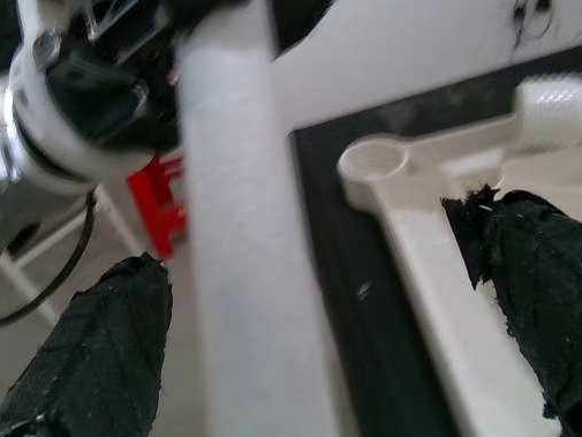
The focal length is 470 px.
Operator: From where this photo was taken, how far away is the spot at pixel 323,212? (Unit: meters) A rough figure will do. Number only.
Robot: 0.42
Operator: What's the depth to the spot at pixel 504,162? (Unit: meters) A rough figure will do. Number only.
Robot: 0.43
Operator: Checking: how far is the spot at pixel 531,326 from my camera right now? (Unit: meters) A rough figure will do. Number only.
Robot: 0.08
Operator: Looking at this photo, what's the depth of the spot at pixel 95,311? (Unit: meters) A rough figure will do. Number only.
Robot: 0.08
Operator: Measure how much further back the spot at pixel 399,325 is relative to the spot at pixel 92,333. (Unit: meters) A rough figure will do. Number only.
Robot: 0.24
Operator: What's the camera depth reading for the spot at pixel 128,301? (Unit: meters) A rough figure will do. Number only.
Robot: 0.09
